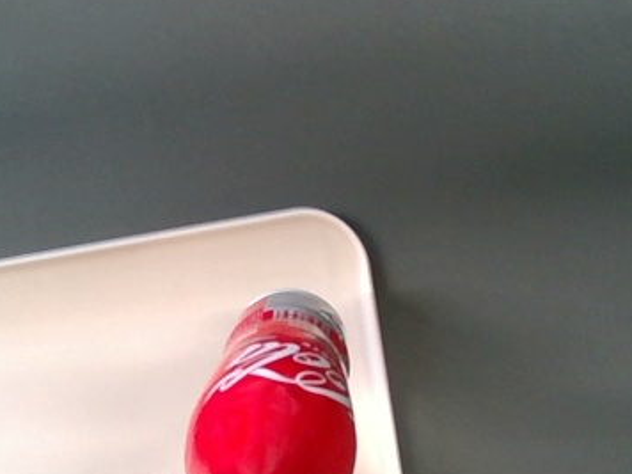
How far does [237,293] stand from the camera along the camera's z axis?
1.269ft

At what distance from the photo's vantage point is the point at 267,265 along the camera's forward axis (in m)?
0.385

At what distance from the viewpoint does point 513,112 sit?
0.374 metres

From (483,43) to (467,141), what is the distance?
0.171ft

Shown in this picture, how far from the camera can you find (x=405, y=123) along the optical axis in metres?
0.379

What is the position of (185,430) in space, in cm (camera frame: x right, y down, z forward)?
(-7.7, 11.3, 39.0)

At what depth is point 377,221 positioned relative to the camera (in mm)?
380

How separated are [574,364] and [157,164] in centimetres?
25.6

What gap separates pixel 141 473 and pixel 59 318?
10.4 centimetres

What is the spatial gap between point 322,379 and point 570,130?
24.8 cm

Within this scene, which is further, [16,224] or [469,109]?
[16,224]

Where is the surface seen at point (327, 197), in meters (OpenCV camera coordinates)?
(0.006, -0.021, 0.383)

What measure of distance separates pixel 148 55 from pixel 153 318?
150 mm

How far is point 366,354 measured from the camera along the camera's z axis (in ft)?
1.242

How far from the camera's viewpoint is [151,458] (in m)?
0.391

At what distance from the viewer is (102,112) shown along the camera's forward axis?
396mm

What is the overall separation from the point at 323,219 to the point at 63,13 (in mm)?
194

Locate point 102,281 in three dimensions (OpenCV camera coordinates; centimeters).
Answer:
(-12.6, 2.6, 39.5)

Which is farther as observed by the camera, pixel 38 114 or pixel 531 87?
pixel 38 114

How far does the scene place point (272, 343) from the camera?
196 mm
